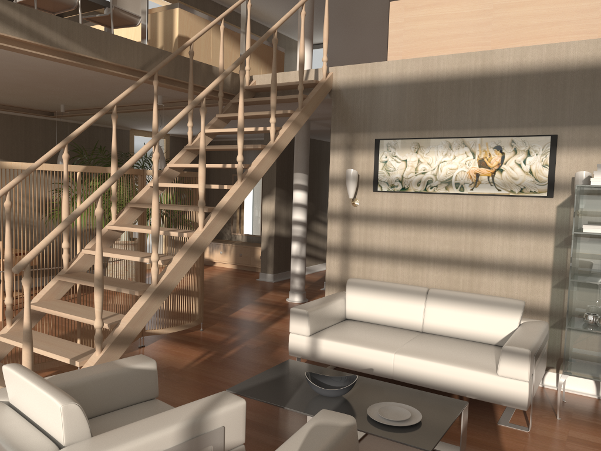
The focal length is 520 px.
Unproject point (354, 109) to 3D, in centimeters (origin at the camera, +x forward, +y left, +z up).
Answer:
(496, -51, 110)

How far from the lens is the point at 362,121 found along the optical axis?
16.1 ft

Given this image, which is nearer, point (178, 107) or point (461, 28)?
point (461, 28)

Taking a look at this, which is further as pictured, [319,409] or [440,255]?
[440,255]

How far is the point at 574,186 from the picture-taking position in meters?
4.01

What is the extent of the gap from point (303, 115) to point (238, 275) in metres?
4.66

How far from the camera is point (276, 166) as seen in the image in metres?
8.20

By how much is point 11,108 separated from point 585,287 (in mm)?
6950

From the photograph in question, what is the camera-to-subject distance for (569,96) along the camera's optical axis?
157 inches

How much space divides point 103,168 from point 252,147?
47.3 inches

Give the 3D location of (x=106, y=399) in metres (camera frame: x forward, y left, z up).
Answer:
(2.57, 0.96, -0.86)

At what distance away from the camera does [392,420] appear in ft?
9.10

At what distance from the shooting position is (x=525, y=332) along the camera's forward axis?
3.57 metres

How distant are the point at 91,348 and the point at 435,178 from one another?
305cm

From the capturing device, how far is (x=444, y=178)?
4.52 meters

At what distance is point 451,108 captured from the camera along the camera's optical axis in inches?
176

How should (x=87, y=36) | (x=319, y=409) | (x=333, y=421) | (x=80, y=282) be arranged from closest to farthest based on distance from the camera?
(x=333, y=421) → (x=319, y=409) → (x=80, y=282) → (x=87, y=36)

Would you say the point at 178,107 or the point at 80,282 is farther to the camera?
the point at 178,107

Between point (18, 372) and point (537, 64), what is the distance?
406cm

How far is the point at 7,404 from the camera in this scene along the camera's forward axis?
88.4 inches

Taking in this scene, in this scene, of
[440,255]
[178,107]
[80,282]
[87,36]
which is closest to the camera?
[80,282]

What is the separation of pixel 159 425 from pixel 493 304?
2.77m

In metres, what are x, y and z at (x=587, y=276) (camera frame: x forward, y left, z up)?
(3.63, -2.00, -0.36)
